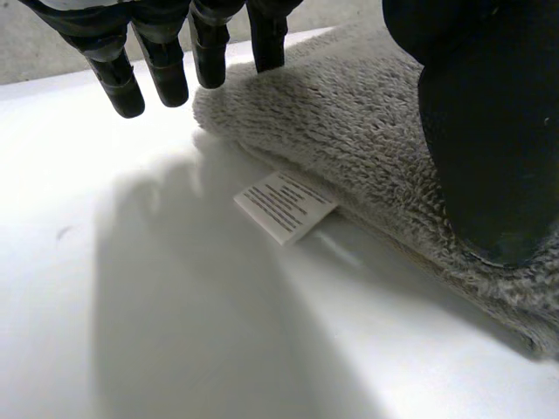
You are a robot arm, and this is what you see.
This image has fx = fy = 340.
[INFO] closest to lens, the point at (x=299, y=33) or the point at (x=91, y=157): the point at (x=91, y=157)
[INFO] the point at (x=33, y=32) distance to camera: 510 mm
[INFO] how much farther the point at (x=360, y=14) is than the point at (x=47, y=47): 197 mm
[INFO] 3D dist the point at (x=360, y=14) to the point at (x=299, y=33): 157 mm
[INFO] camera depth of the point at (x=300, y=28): 679 mm
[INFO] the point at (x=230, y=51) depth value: 596 mm
